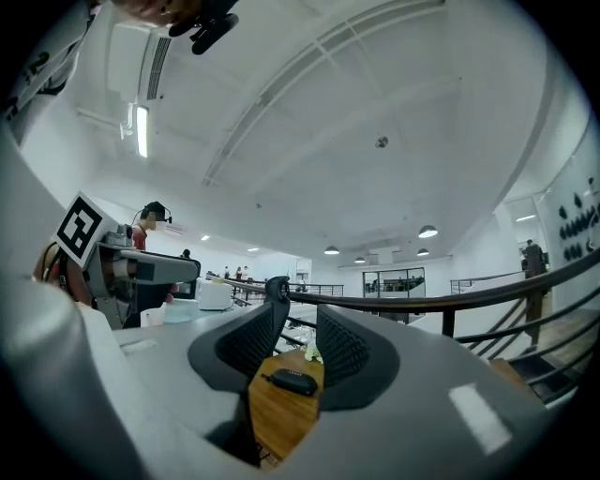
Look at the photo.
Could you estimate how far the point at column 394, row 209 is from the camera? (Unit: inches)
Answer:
136.5 in or so.
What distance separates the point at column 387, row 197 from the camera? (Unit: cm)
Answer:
Its depth is about 316.4 cm.
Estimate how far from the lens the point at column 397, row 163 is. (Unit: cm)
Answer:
I'd say 232.0 cm.
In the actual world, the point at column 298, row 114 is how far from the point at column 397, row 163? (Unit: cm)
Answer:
~211.6 cm
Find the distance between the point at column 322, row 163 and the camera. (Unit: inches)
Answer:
It's about 109.1 in away.
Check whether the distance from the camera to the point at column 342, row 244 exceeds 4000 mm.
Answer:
Yes.
